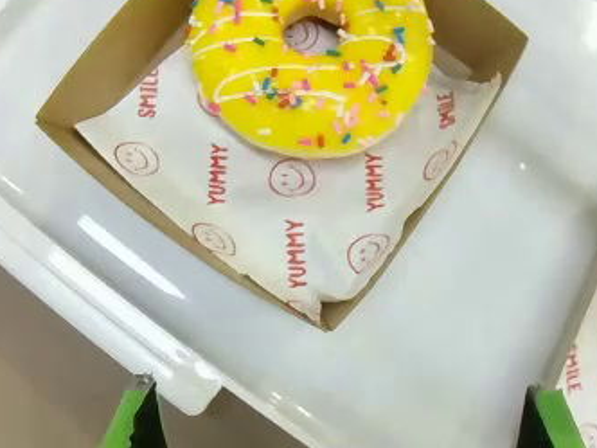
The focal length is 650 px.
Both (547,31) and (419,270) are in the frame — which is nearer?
(419,270)

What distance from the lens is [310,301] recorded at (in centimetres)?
22.7

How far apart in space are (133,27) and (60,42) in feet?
0.118

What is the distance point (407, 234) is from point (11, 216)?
0.142 m

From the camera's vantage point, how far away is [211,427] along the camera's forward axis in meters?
0.241

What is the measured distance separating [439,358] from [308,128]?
101 mm

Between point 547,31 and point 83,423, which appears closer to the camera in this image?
point 83,423

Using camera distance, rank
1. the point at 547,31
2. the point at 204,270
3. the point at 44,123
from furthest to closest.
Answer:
the point at 547,31
the point at 204,270
the point at 44,123

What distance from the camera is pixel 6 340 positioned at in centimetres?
23.9

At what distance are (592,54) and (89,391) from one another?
0.863 ft

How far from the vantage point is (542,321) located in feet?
0.824

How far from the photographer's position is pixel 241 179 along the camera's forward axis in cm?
24.6

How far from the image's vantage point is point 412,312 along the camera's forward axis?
0.247 meters

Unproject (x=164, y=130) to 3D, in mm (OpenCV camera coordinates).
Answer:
(-51, -36, 244)

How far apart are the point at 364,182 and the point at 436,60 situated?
6.1 centimetres

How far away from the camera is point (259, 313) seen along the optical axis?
24.0 centimetres

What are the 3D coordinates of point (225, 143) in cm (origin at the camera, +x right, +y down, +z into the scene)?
(-2.8, -3.1, 24.8)

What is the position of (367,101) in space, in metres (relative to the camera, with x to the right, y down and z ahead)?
(0.024, -0.043, 0.227)

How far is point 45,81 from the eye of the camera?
0.244 metres

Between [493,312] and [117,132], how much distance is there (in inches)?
6.38

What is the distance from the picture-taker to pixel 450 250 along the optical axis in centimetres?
25.2

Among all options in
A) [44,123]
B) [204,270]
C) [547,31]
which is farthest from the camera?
[547,31]

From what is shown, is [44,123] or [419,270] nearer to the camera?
[44,123]
